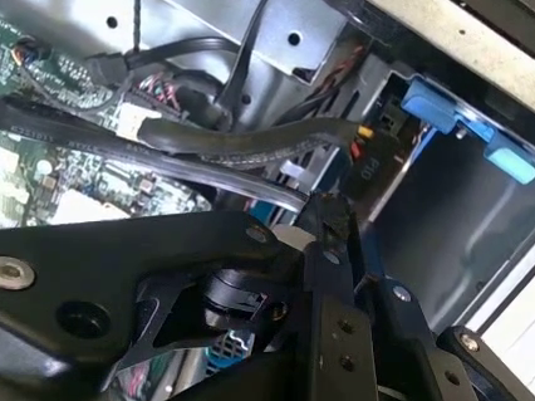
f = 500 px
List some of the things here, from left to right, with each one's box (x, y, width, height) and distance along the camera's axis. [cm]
black cable: [16, 62, 117, 52]; 26.8 cm
black cable: [126, 36, 113, 34]; 25.2 cm
black cable: [137, 118, 222, 47]; 15.5 cm
black cable: [171, 69, 53, 29]; 26.7 cm
black cable: [200, 140, 123, 30]; 15.4 cm

